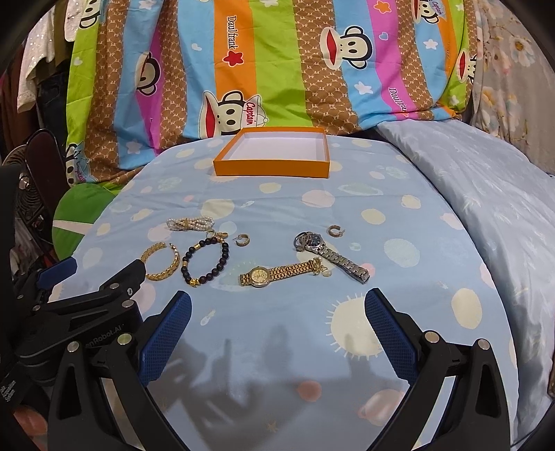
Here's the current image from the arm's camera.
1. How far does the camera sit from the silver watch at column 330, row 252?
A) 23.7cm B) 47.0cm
A) 23.7cm
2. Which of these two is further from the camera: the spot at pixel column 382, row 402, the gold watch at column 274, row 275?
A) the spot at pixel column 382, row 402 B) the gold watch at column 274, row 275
B) the gold watch at column 274, row 275
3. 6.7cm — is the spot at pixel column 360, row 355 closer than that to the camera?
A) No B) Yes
A) No
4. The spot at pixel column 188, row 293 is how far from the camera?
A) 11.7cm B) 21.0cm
B) 21.0cm
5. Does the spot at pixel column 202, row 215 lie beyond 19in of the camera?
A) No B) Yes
A) No
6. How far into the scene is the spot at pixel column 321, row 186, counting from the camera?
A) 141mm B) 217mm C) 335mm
C) 335mm
